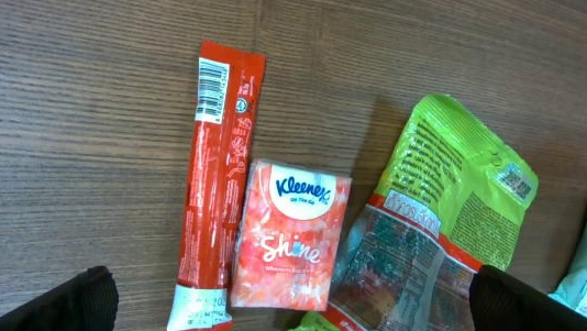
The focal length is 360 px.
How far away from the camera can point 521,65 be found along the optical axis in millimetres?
270

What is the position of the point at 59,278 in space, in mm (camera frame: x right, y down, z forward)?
(-112, 54, 172)

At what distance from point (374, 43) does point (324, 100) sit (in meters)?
0.050

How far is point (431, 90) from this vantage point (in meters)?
0.241

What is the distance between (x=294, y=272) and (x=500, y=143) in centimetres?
17.3

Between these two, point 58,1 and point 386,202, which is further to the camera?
point 386,202

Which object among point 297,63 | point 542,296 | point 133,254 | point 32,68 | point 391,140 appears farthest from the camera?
point 391,140

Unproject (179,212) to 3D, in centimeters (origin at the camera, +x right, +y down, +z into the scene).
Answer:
(-6.0, 2.5, 18.9)

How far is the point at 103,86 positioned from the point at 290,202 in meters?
0.107

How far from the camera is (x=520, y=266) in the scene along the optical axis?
29.0 cm

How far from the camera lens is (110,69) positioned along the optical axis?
0.562ft

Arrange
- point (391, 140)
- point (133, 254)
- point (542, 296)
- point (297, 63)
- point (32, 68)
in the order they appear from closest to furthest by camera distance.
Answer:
point (542, 296) → point (32, 68) → point (133, 254) → point (297, 63) → point (391, 140)

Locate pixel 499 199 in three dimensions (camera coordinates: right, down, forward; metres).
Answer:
(0.152, 0.025, 0.261)

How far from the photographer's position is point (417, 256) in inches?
8.33

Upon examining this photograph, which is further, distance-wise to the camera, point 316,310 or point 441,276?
point 441,276

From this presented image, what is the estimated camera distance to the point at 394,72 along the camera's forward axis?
22.9cm

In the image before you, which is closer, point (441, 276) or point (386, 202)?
point (386, 202)

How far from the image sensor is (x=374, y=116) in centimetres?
22.7

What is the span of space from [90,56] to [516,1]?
0.289 meters

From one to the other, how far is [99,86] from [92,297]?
0.118 meters

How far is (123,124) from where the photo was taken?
17.6 centimetres

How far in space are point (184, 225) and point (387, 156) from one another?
0.132 metres

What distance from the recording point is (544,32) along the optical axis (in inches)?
10.87
